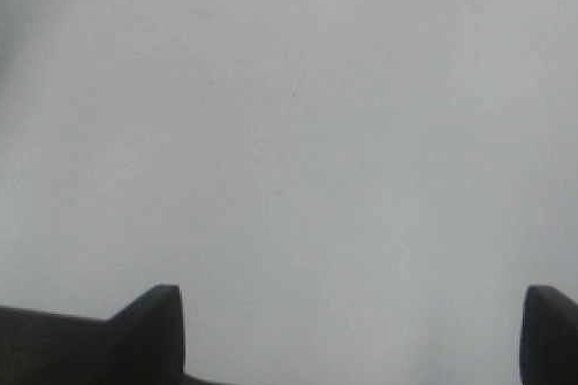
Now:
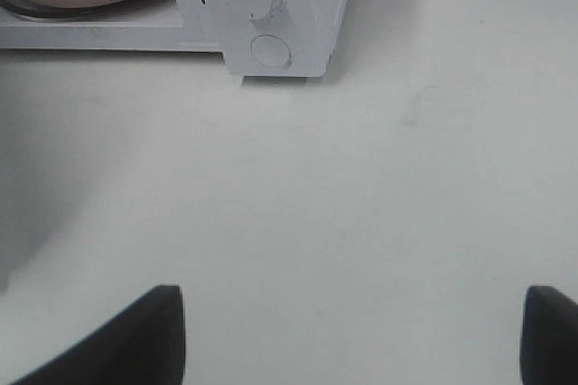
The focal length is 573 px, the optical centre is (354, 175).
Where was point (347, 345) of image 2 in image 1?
[309, 228]
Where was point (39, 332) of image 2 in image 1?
out of view
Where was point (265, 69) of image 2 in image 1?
out of view
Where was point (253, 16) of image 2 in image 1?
out of view
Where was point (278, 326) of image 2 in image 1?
[237, 206]
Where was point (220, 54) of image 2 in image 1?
out of view
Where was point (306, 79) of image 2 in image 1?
out of view
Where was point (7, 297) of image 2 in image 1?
out of view
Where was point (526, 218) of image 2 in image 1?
[506, 100]
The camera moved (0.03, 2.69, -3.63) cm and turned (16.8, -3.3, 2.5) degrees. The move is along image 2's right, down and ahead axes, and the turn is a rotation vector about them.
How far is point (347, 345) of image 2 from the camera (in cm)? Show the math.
In image 1: (309, 228)
Lens distortion: small
With the camera's turn undone = (309, 228) rotated by (-16.8, 3.3, -2.5) degrees = (347, 408)
Disparity in y = 408 - 345 = 63 px
Pixels from centre = 408 - 175 = 233 px
Depth = (focal length * move down - pixels from centre * move ahead) / disparity = (573 * 2.69 - 233 * (-3.63)) / 63 = (1541.37 - (-845.79)) / 63 = 2387.16 / 63 = 37.9 cm
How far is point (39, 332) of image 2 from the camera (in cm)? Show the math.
In image 1: out of view, so can't triangulate
Depth ≈ 39.7 cm
